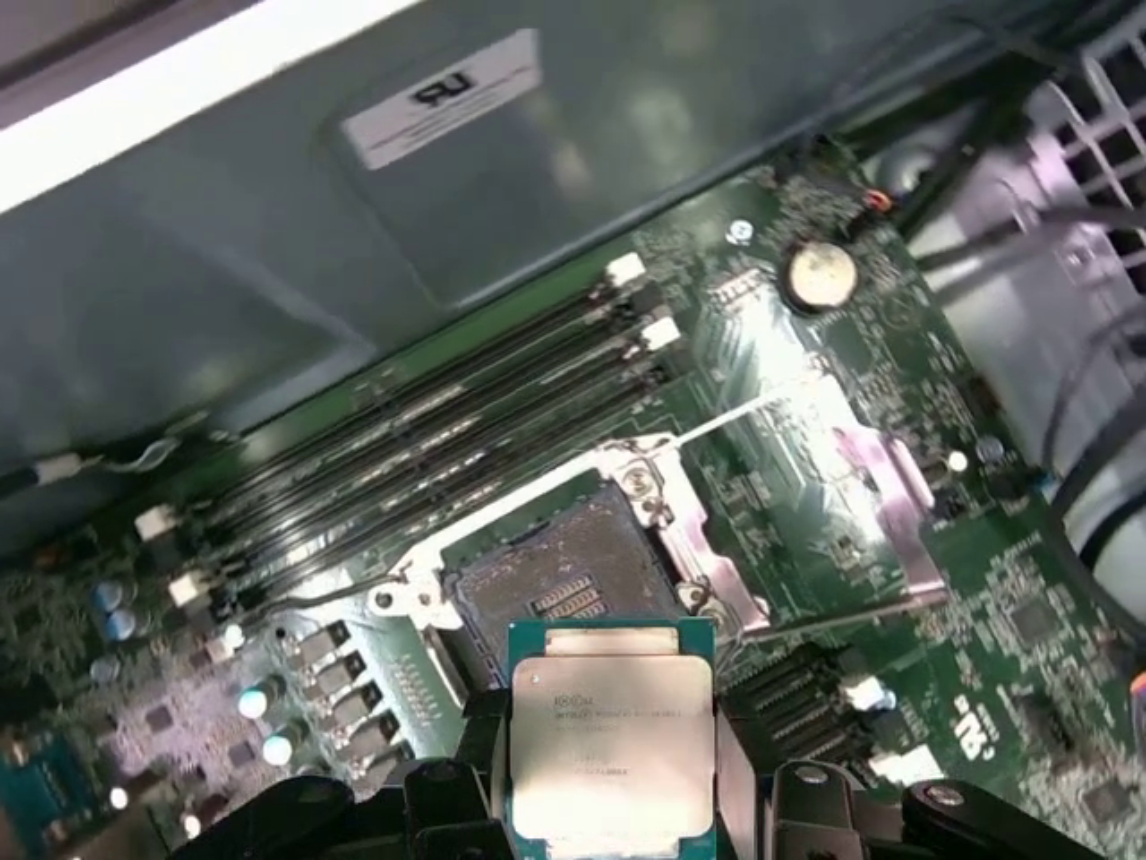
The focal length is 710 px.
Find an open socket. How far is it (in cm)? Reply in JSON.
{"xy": [557, 577], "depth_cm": 20.8}
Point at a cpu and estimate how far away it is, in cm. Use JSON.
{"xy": [613, 724], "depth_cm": 14.9}
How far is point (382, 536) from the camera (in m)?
0.210
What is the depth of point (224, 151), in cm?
8.8
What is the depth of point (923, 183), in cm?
22.8
